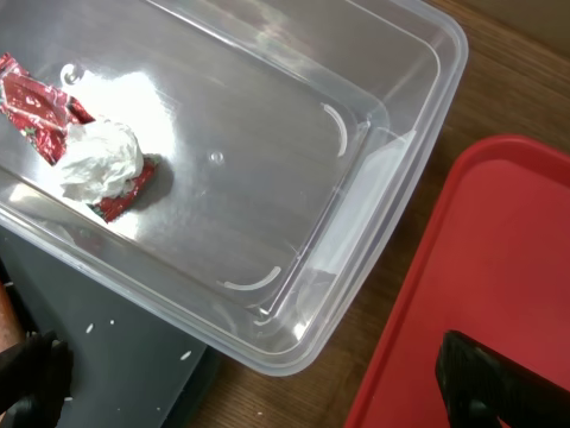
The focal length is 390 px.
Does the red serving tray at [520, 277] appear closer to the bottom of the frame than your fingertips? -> No
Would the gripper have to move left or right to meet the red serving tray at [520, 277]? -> Right
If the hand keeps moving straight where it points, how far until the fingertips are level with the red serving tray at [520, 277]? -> 6.0 inches
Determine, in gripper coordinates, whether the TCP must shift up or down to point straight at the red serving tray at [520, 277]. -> Down
